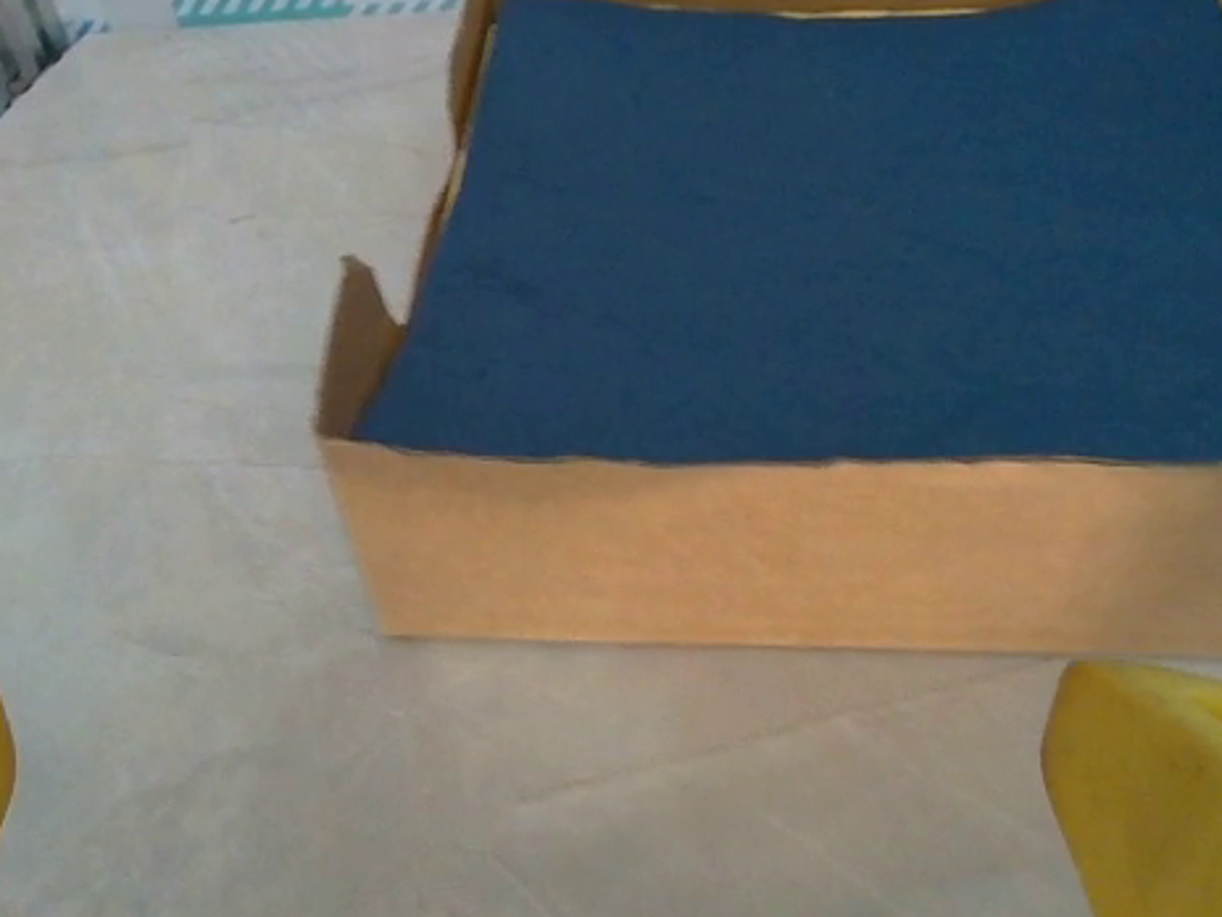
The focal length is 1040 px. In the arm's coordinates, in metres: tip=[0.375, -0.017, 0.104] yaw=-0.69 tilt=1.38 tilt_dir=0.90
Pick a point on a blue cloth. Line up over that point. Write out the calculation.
Blue cloth: pixel (1036, 230)
Spot straight below the gripper: below the image
Error right in the image: about 0.112 m
Error up in the image: about 0.143 m
Image right, in the arm's axes = (cos(yaw), sin(yaw)) = (cos(-0.69), sin(-0.69)) = (0.771, -0.637)
Image up, in the arm's axes = (-sin(yaw), cos(yaw)) = (0.637, 0.771)
Move = error right * image right + error up * image up = 0.112 * (0.771, -0.637) + 0.143 * (0.637, 0.771) = (0.177, 0.039) m
Goal = tip + move = (0.375, -0.017) + (0.177, 0.039) = (0.552, 0.022) m
Distance to move = sqrt(0.177^2 + 0.039^2) = 0.181 m
Lined up already (within 0.02 m)? 0.181 >= 0.02, so no
